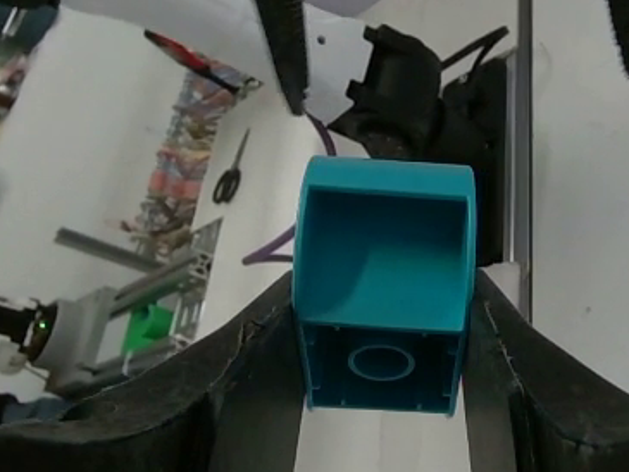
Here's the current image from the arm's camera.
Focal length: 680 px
nearest pick (pixel (388, 341), pixel (593, 143)):
Pixel (388, 341)
closer one (pixel (193, 254), pixel (352, 109)):
Pixel (352, 109)
nearer the camera, pixel (585, 71) or pixel (61, 178):
Pixel (585, 71)
pixel (505, 262) depth:
0.499 metres
